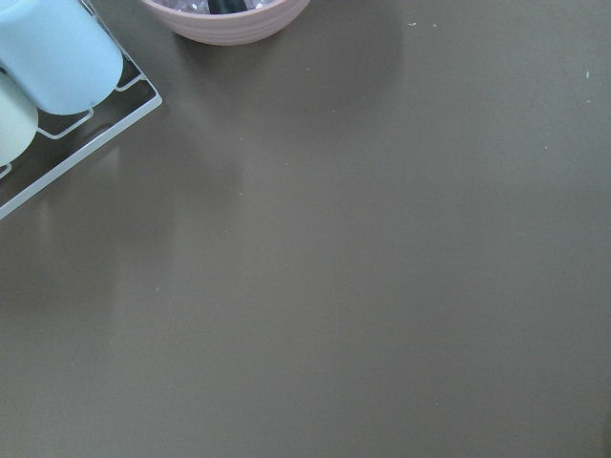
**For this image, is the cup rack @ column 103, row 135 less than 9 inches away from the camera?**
no

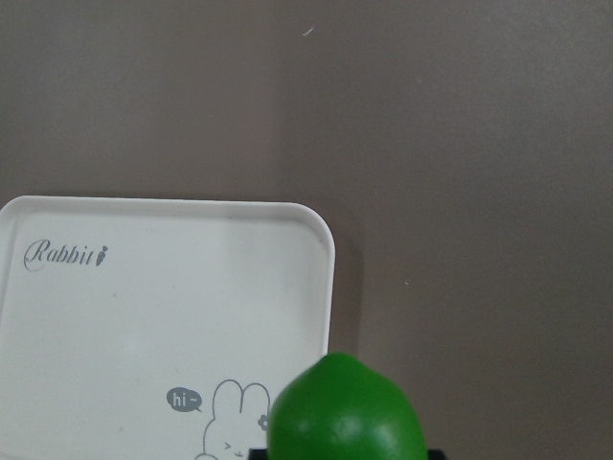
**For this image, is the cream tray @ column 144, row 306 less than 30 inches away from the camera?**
yes

